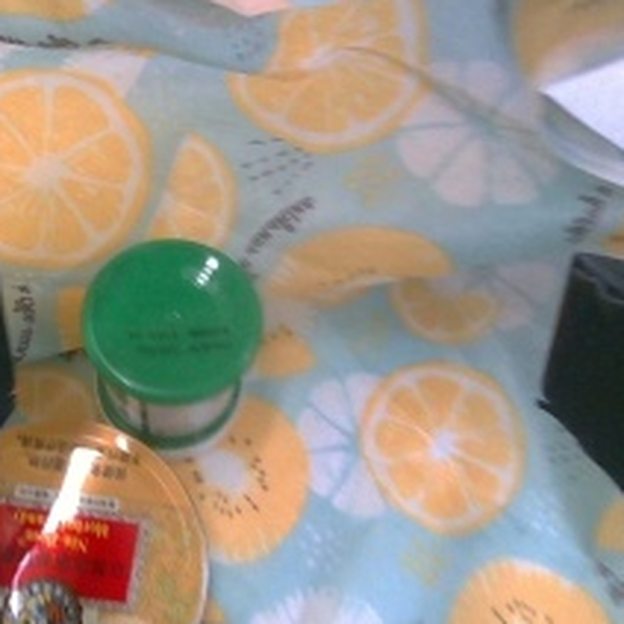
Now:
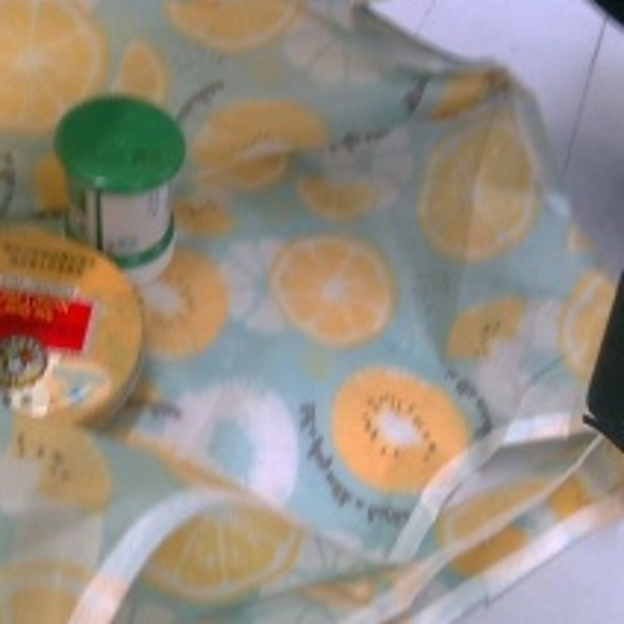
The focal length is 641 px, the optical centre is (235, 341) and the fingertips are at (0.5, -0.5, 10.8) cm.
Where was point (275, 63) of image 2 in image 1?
[385, 170]
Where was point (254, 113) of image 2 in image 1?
[355, 243]
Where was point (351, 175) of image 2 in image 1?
[467, 280]
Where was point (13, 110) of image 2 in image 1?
[28, 237]
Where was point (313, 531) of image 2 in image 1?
out of view
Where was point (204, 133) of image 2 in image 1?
[285, 267]
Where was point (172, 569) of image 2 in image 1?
out of view
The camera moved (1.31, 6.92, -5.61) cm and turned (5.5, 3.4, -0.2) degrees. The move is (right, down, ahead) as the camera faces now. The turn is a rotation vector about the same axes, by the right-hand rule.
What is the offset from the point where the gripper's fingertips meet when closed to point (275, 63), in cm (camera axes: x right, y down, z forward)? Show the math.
Same point in image 1: (385, 170)
Lens distortion: small
Corrected for the turn = (385, 170) rotated by (-5.5, -3.4, 0.2) degrees = (343, 237)
Disparity in y = 237 − 63 = 174 px
Pixels from centre = 237 − 341 = -104 px
Depth = (focal length × move down − pixels from centre × move ahead) ÷ disparity = (641 × 6.92 − (-104) × (-5.61)) ÷ 174 = (4435.72 − 583.44) ÷ 174 = 3852.28 ÷ 174 = 22.1 cm
Right of the camera = (x − centre x) × depth ÷ focal length = (275 − 235) × 22.1 ÷ 641 = 1.4 cm
Down from the camera = (y − centre y) × depth ÷ focal length = (63 − 341) × 22.1 ÷ 641 = -9.6 cm
Offset = (right, down, depth) − fingertips = (1.4, -9.6, 22.1) − (0.5, -0.5, 10.8) = (0.9, -9.1, 11.3) cm
Between the fingers? no
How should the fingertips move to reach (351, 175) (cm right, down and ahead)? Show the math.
Same point in image 1: (467, 280)
Lens distortion: small
Corrected for the turn = (467, 280) rotated by (-5.5, -3.4, 0.2) degrees = (424, 343)
Disparity in y = 343 − 175 = 168 px
Pixels from centre = 343 − 341 = 2 px
Depth = (focal length × move down − pixels from centre × move ahead) ÷ disparity = (641 × 6.92 − 2 × (-5.61)) ÷ 168 = (4435.72 − (-11.22)) ÷ 168 = 4446.94 ÷ 168 = 26.5 cm
Right of the camera = (x − centre x) × depth ÷ focal length = (351 − 235) × 26.5 ÷ 641 = 4.8 cm
Down from the camera = (y − centre y) × depth ÷ focal length = (175 − 341) × 26.5 ÷ 641 = -6.9 cm
Offset = (right, down, depth) − fingertips = (4.8, -6.9, 26.5) − (0.5, -0.5, 10.8) = (4.3, -6.4, 15.7) cm
Between the fingers? no
